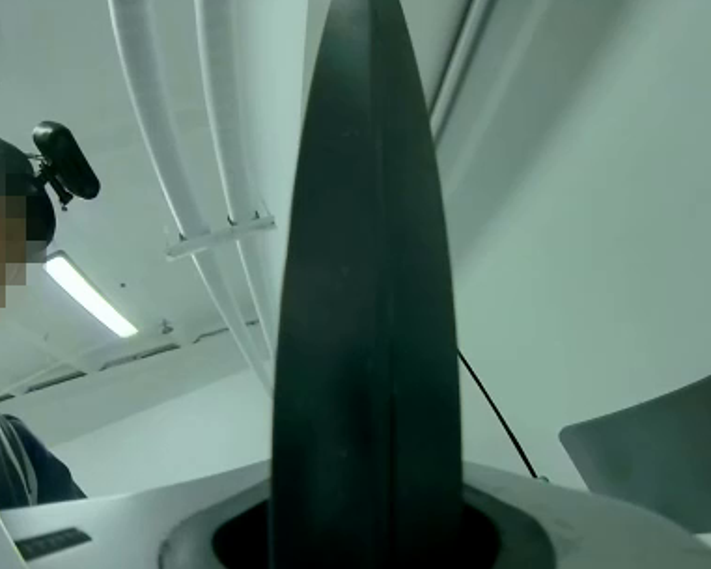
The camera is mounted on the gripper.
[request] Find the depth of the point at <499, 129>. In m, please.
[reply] 0.573
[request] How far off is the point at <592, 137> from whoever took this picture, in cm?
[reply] 39.9
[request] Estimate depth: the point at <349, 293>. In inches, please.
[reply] 3.0
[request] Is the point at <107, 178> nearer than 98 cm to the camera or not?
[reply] no
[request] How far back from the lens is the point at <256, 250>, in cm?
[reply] 115.8
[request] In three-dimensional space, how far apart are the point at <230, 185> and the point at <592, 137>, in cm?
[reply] 95.8
